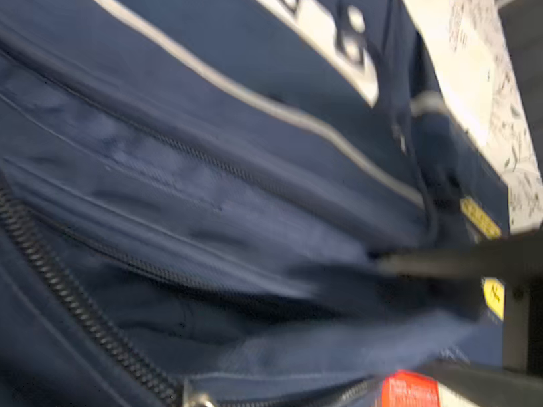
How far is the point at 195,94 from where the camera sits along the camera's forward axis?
0.585 feet

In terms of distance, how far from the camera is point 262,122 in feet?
0.652

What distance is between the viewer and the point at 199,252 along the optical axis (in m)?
0.152

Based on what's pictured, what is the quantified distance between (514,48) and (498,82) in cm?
16.9

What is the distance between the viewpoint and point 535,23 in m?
0.816

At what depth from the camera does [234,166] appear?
173 millimetres

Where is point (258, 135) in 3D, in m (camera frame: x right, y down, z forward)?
(-0.007, -0.026, 0.192)

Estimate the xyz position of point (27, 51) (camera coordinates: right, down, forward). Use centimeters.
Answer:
(-7.9, -4.6, 13.8)

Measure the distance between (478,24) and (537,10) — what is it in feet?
0.545

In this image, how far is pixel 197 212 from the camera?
0.156 meters

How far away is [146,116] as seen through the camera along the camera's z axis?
157 millimetres

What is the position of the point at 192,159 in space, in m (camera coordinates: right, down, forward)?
(-0.030, -0.015, 0.163)

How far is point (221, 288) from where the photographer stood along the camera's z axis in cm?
15.8

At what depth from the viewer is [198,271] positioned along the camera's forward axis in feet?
0.498
